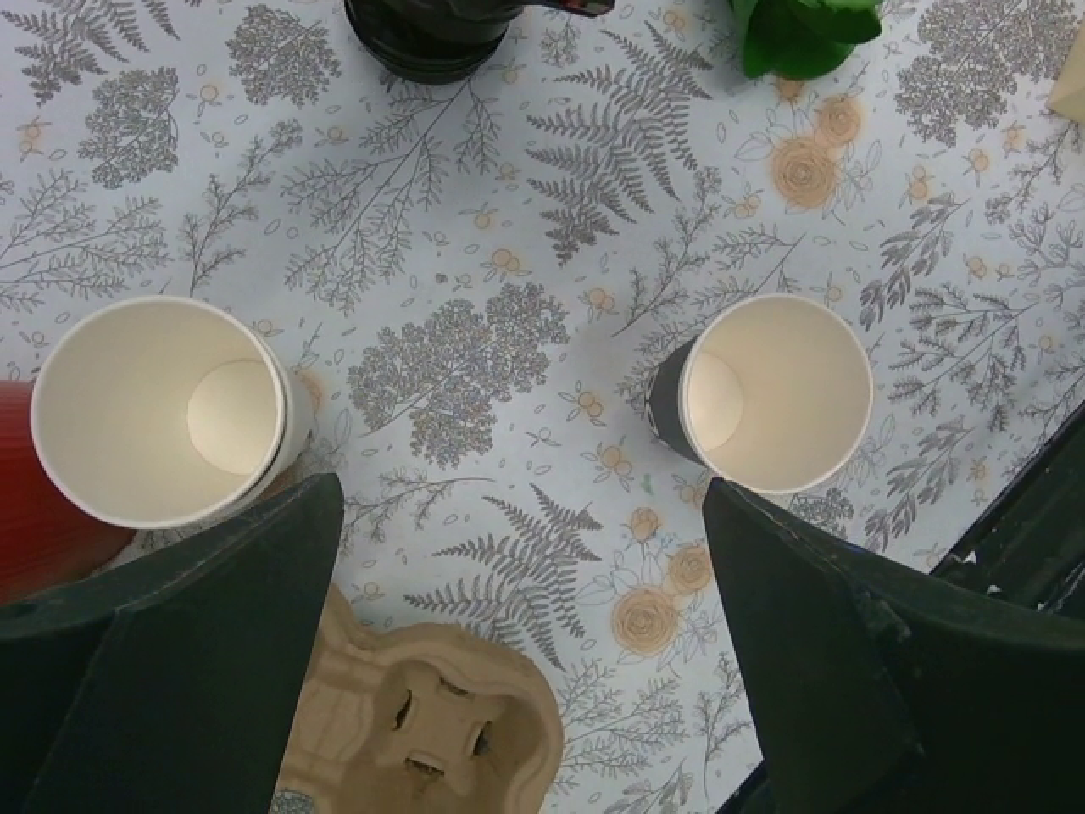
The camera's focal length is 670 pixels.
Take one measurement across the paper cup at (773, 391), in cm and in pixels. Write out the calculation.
Physical span ≈ 9.1 cm
Opposite edges: (687, 344), (861, 440)
Span in the image = √((861 − 687)² + (440 − 344)²) = 199 px
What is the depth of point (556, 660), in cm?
38.6
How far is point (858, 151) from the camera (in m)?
0.413
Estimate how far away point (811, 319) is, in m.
0.300
